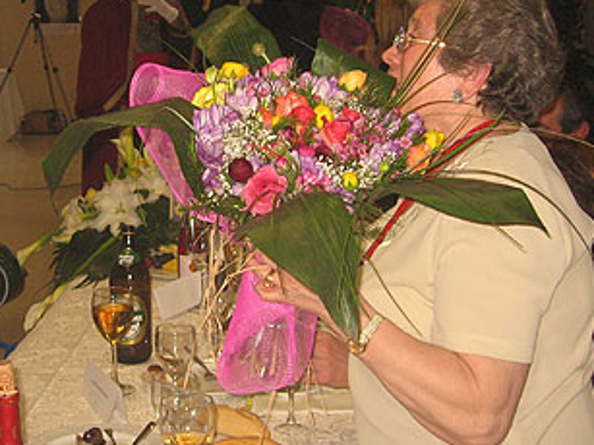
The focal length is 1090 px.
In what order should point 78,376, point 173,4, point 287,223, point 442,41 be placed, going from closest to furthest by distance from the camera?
point 287,223 → point 442,41 → point 78,376 → point 173,4

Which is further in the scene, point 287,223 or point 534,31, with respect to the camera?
point 534,31

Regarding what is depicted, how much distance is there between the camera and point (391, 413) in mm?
1664

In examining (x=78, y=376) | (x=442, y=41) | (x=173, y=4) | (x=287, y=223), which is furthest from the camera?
(x=173, y=4)

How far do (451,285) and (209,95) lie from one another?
418 mm

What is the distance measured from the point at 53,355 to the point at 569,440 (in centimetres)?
110

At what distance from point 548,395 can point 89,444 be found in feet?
2.38

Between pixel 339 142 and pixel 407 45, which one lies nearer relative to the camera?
pixel 339 142

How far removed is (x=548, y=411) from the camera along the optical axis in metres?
1.67

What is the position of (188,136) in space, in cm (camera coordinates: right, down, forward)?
(-16, -12, 156)

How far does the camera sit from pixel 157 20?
6531 mm

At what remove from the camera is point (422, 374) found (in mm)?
1483

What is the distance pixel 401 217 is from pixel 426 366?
1.06ft

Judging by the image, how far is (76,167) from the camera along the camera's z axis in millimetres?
9730

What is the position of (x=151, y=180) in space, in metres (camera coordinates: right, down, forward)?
(-0.34, -0.10, 2.54)

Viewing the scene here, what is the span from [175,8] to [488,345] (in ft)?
17.1

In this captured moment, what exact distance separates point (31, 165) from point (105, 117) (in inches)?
353

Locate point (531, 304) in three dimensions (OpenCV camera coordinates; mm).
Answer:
(311, 108, 1519)

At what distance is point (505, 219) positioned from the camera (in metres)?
1.32

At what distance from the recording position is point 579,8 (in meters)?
8.84

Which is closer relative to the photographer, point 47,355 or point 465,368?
point 465,368

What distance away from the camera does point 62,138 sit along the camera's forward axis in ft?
4.88

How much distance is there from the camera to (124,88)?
6.25 metres
